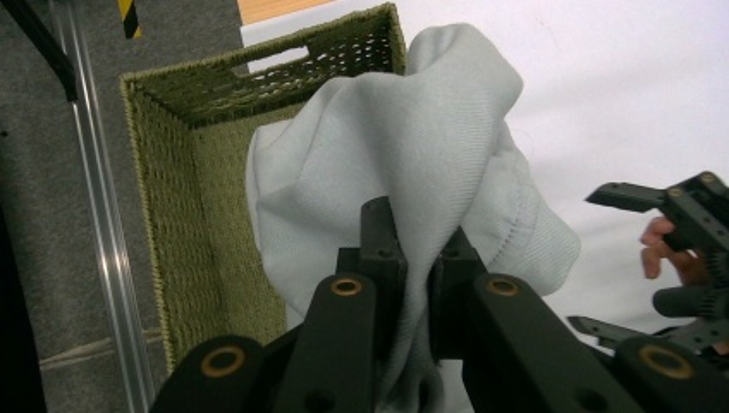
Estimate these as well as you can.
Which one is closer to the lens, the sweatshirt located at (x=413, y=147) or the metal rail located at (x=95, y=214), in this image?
The sweatshirt
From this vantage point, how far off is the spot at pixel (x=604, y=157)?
~419 millimetres
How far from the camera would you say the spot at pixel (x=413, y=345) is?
~86 millimetres
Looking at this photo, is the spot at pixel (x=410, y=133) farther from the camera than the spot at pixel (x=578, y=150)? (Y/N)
N
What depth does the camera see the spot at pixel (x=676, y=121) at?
~418 millimetres
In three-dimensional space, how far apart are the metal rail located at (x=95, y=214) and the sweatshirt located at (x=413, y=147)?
~1317 millimetres
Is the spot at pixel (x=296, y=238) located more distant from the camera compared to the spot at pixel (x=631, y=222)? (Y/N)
N
